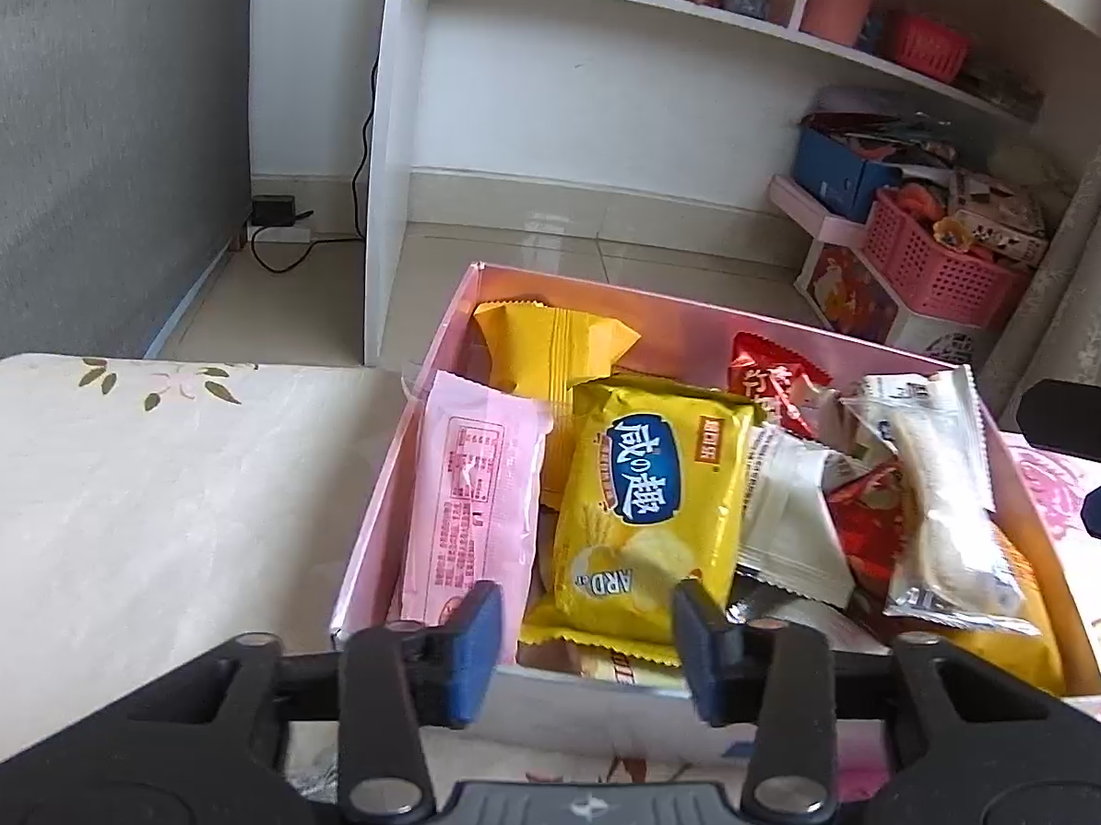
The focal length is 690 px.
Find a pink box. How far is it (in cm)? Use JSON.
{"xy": [370, 548], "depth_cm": 17.9}
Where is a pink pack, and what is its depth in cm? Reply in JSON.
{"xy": [468, 500], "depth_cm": 19.6}
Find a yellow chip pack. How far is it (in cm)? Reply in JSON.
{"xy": [647, 510], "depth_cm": 19.8}
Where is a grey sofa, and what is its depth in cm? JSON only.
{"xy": [40, 112], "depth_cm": 34.4}
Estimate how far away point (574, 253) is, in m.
1.103
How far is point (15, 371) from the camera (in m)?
0.249
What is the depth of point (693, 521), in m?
0.196
